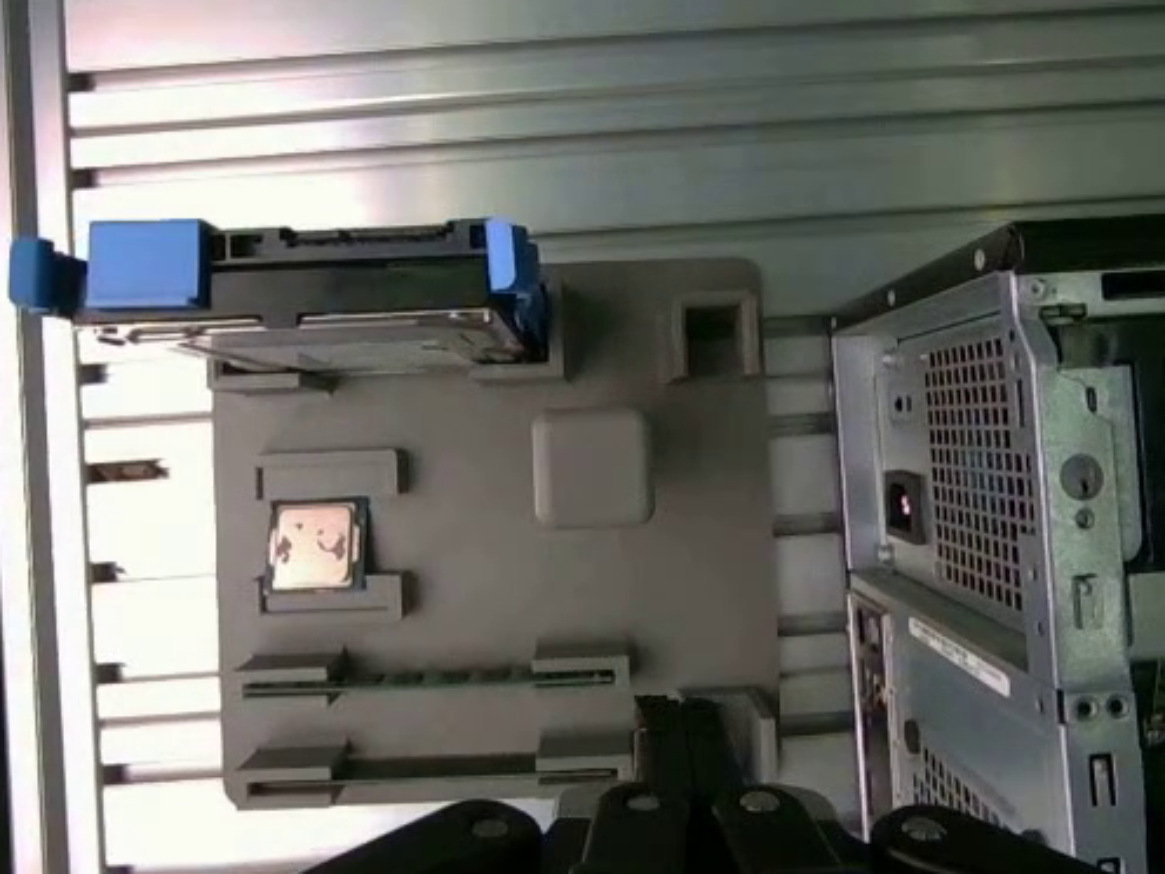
required jaw opening for the processor chip = 0.034 metres.
